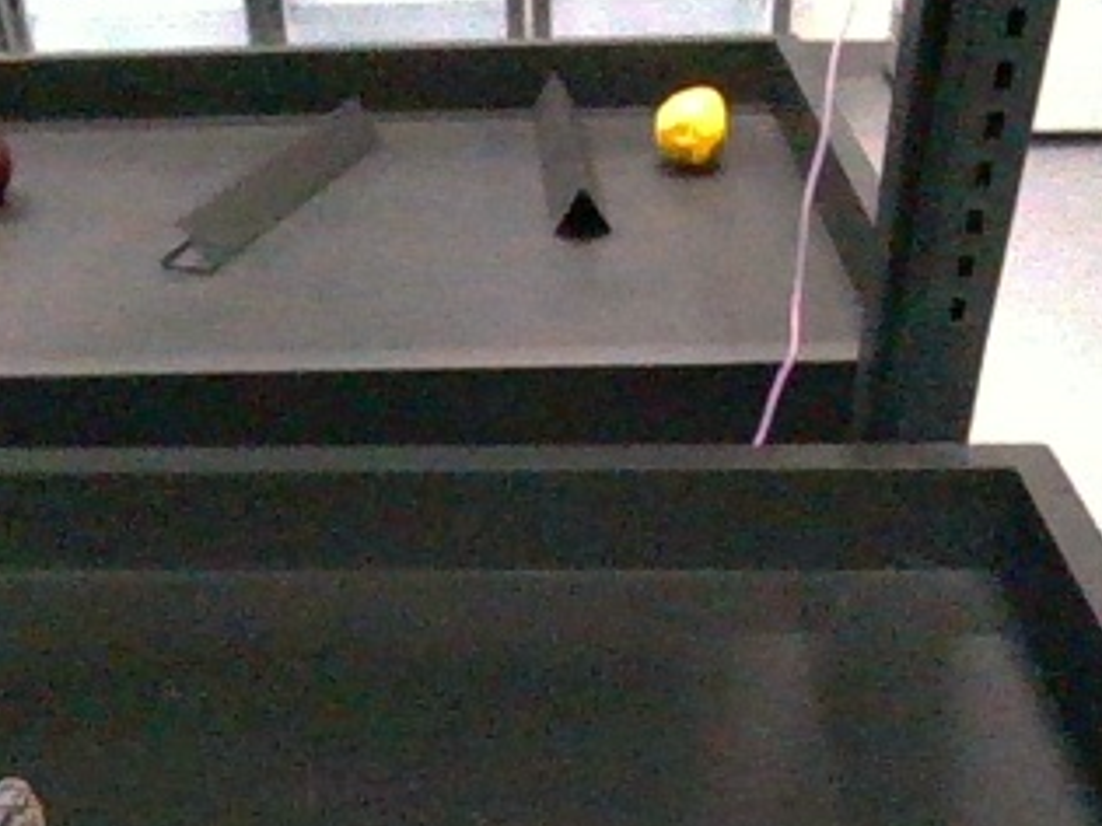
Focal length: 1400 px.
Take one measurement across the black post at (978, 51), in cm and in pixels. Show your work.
Actual size ≈ 6.8 cm
Edge pixels: (902, 35), (1039, 65)
Apparent size = √((1039 − 902)² + (65 − 35)²) = 140 px
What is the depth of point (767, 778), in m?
0.670
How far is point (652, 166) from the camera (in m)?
1.347
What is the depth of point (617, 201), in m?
1.272
